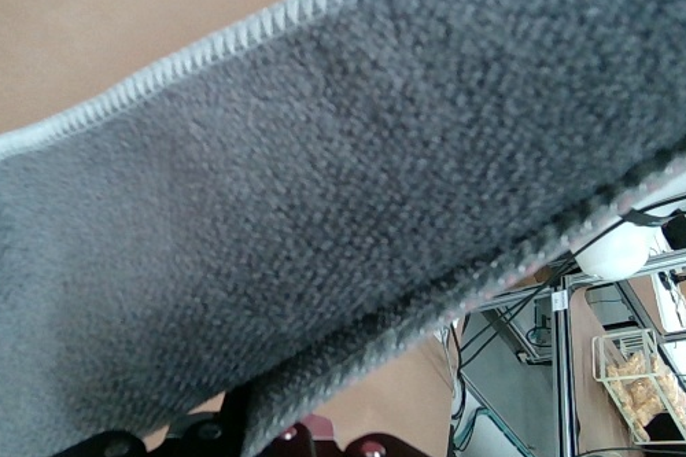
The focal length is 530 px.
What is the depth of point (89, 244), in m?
0.150
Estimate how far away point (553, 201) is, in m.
0.105
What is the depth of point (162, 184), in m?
0.140
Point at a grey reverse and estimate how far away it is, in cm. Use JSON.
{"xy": [303, 199], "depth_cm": 11.8}
